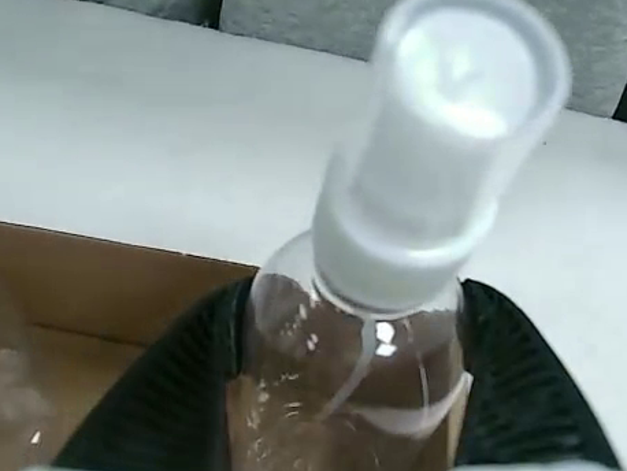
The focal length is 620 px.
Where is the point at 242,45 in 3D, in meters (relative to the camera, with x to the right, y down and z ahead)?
(-0.039, -0.104, 0.339)

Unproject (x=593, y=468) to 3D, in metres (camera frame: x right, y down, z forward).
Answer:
(0.036, 0.030, 0.078)

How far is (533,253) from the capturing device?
9.96 inches

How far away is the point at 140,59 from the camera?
32.4 centimetres

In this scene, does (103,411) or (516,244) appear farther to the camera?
(516,244)

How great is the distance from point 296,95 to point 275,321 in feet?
0.704

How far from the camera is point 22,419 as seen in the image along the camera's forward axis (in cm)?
18.8

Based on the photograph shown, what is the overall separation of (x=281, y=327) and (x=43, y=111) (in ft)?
0.727

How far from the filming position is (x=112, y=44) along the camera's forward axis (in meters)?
0.330

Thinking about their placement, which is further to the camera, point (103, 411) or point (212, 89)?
point (212, 89)

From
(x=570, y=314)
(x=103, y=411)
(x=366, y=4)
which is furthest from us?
(x=366, y=4)

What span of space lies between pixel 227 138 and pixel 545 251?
5.90 inches

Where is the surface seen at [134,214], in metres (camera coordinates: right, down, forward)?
(-0.071, -0.009, 0.252)

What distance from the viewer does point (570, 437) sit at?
8.5 cm

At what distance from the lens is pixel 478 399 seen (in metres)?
0.096

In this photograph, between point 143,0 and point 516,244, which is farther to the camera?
point 143,0

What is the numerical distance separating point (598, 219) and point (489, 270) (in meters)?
0.068

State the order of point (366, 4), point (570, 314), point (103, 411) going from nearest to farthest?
point (103, 411), point (570, 314), point (366, 4)

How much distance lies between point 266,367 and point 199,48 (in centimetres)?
25.5

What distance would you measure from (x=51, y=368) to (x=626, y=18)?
0.982 ft

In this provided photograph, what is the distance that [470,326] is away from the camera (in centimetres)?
11.9

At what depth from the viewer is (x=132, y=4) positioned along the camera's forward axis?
36.1cm

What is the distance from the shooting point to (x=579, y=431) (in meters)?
0.086
